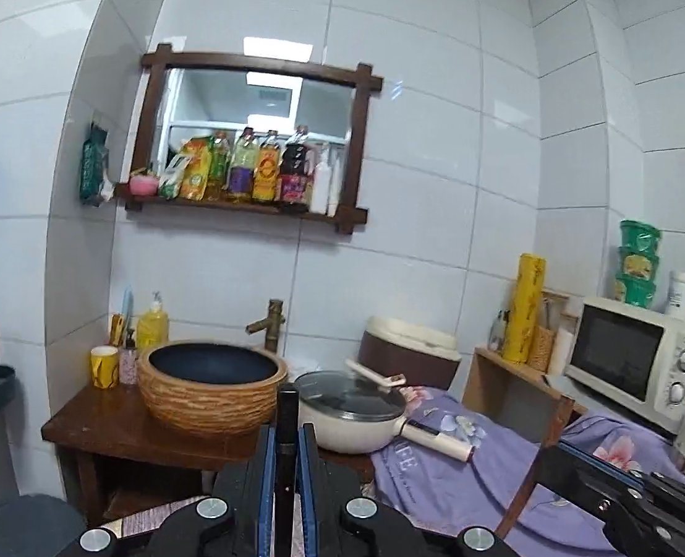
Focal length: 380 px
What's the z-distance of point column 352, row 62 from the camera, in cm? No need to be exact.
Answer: 114 centimetres
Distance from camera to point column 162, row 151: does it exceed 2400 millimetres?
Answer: no
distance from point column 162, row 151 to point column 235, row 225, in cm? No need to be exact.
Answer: 35 centimetres
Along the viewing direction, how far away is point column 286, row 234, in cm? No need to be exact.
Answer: 115 centimetres
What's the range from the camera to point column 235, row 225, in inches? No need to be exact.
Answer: 44 inches
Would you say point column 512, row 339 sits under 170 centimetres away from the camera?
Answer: yes
